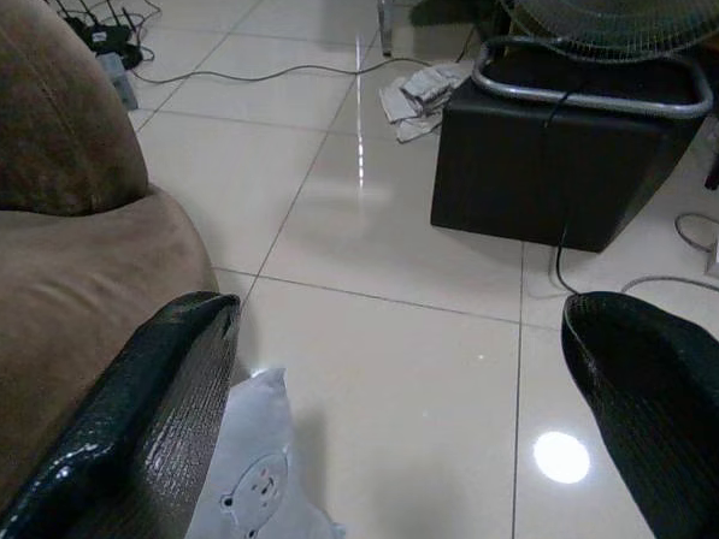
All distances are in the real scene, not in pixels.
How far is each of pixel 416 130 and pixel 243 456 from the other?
102.5 centimetres

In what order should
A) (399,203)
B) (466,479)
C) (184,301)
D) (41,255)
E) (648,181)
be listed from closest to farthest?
1. (184,301)
2. (41,255)
3. (466,479)
4. (648,181)
5. (399,203)

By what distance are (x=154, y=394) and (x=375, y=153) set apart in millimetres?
1218

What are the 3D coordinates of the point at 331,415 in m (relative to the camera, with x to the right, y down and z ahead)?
(-0.046, 0.243, 0.811)

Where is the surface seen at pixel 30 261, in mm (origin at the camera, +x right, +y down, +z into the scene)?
(-381, -9, 570)

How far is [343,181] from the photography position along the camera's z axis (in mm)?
1179

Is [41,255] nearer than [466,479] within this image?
Yes

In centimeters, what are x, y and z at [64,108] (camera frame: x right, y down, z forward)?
(-33.0, -18.0, 54.9)

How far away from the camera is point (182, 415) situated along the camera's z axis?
72mm

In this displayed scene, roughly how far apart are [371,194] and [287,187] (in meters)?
0.204

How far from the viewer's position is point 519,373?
84.4cm

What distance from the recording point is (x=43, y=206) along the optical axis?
63.3cm

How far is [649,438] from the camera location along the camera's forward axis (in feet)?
0.247

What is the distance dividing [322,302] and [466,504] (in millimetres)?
433

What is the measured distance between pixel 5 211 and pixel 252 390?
1.467 ft

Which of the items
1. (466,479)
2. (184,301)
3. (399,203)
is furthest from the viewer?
(399,203)

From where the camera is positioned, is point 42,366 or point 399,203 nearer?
point 42,366

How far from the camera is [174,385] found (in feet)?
0.223

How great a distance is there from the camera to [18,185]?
0.617m

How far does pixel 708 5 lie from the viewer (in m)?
0.705

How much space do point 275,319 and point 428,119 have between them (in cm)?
70.1

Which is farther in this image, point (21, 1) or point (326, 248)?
point (326, 248)

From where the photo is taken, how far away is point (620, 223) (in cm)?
93.4
